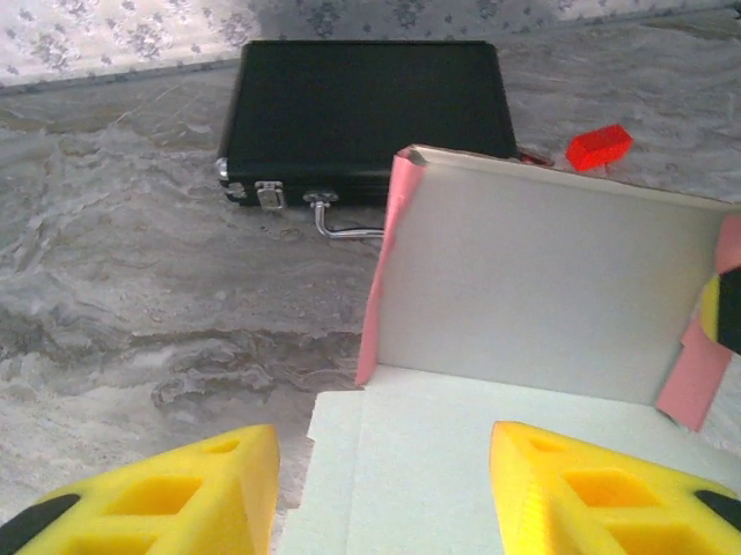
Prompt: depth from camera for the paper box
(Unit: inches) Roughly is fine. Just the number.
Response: 10

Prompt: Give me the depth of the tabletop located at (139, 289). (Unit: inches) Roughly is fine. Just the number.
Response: 17

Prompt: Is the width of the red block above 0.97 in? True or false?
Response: True.

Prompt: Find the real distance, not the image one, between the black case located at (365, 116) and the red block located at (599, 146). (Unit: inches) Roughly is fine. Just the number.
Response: 10

